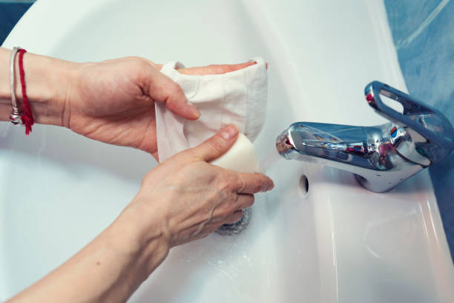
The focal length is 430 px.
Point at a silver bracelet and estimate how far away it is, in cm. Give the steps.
Pixel: (12, 82)
Opposite edges: (12, 48), (15, 123)
Size in the image = √((15 − 12)² + (123 − 48)²) = 75 px
Actual size ≈ 6.9 cm
Depth = focal length × actual size ÷ size in the image = 430 × 6.9 ÷ 75 = 39.6 cm
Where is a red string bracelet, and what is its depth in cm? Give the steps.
Pixel: (26, 105)
Opposite edges: (20, 49), (29, 134)
Size in the image = √((29 − 20)² + (134 − 49)²) = 85 px
Actual size ≈ 7.9 cm
Depth = focal length × actual size ÷ size in the image = 430 × 7.9 ÷ 85 = 40.0 cm
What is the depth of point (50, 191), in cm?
41.4
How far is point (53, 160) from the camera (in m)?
0.425
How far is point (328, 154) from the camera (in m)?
0.321
